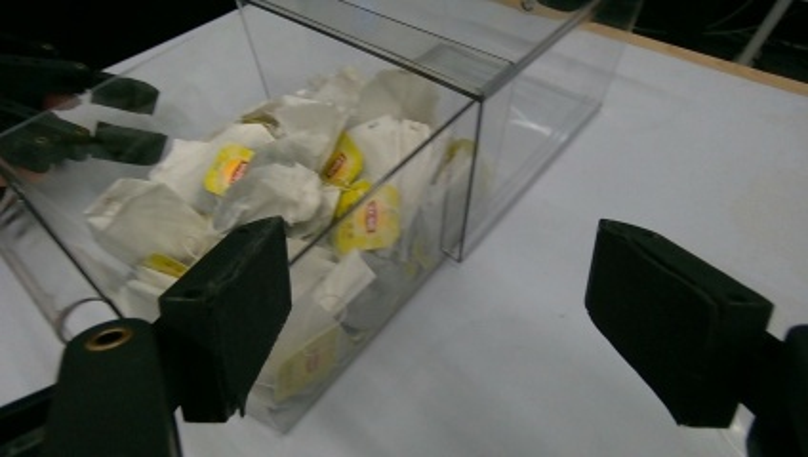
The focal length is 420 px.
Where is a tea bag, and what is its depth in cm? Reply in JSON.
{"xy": [143, 223], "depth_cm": 17.2}
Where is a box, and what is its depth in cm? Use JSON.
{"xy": [368, 119], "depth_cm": 19.7}
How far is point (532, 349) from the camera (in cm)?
20.3
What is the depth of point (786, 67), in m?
1.48
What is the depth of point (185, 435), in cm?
18.5
